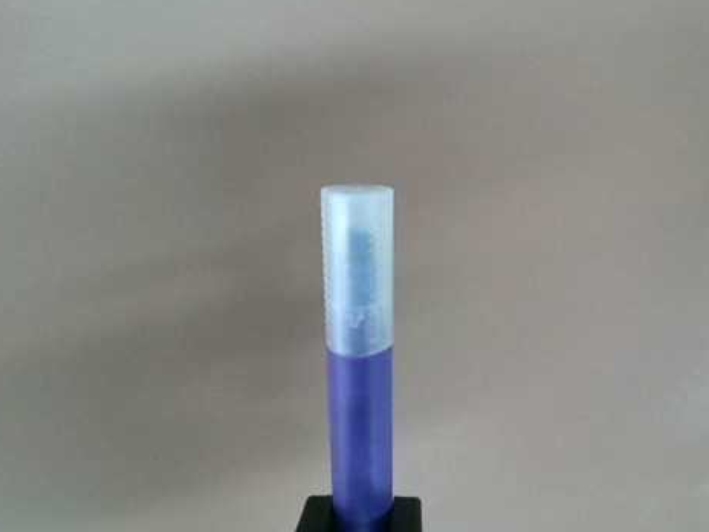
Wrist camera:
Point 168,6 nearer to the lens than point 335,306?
No.

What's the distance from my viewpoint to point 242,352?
36.9 centimetres.

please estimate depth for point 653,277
39.9 centimetres.

